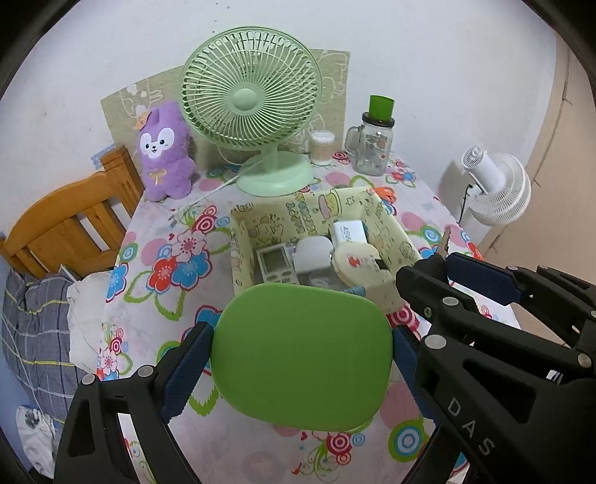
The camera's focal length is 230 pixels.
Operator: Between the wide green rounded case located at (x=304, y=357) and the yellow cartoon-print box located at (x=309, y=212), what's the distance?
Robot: 23.5 centimeters
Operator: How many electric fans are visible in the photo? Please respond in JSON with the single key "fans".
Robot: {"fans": 2}
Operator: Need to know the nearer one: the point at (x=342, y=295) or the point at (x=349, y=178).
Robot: the point at (x=342, y=295)
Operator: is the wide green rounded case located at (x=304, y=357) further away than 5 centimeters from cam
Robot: yes
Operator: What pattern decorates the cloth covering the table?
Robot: The cloth is white with a colourful print of flowers, leaves and circles.
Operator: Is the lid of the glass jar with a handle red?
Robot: No, it is green.
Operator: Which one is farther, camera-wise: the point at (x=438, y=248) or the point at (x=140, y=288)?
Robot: the point at (x=140, y=288)
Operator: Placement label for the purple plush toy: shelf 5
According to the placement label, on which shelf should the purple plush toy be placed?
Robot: Shelf 5
